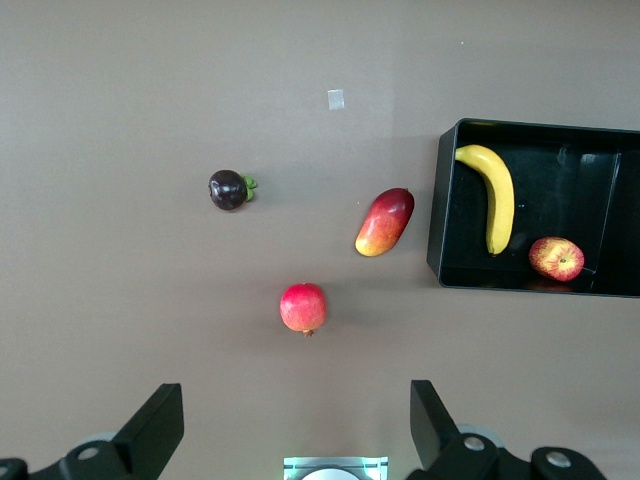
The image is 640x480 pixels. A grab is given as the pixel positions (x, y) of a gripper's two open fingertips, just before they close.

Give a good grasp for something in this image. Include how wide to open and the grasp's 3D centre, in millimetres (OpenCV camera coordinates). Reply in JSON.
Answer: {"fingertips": [[228, 162], [238, 215]], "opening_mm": 82, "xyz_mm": [-141, -86, 608]}

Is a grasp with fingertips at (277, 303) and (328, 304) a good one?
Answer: Yes

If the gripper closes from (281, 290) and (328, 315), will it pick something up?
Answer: Yes

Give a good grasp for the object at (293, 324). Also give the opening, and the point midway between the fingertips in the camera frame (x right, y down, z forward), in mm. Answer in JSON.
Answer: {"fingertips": [[275, 303], [330, 308]], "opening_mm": 90, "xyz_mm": [-32, 100, 633]}

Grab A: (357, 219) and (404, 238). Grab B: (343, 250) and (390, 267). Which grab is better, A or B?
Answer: A

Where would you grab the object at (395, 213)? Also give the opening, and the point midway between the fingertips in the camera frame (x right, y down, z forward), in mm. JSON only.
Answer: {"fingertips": [[361, 212], [408, 231]], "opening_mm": 83, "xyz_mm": [99, -35, 622]}

